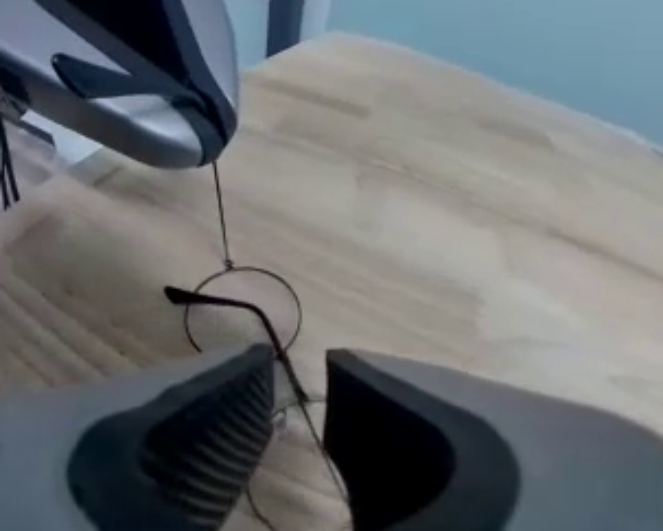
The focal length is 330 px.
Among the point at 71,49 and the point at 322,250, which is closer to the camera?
the point at 71,49

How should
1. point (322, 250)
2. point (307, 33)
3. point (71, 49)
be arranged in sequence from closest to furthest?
point (71, 49), point (322, 250), point (307, 33)

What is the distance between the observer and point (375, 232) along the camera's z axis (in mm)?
212

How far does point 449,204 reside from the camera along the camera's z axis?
244 mm

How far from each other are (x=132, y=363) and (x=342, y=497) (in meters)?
0.103

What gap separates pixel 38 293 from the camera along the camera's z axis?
137mm

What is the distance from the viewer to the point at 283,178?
0.229m

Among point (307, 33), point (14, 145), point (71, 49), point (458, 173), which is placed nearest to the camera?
point (71, 49)

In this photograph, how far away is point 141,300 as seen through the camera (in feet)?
0.500

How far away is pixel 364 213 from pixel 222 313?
0.114m

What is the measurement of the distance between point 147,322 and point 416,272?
14.9 centimetres

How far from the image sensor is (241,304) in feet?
0.539

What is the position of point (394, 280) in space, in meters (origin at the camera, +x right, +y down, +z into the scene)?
(0.036, 0.009, 0.192)

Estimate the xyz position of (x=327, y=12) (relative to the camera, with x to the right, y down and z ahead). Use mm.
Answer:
(3, -740, 797)

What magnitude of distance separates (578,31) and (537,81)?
17.6cm

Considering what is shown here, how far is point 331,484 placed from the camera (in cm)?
12.6

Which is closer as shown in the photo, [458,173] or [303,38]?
[458,173]

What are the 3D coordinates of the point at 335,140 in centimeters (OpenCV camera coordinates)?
(0.5, -10.7, 27.2)

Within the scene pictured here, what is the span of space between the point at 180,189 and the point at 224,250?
62 mm

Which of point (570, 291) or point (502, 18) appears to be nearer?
point (570, 291)

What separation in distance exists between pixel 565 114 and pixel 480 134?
10.71 inches

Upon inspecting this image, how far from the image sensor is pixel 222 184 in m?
0.213

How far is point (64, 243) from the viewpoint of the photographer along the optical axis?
15.8 centimetres
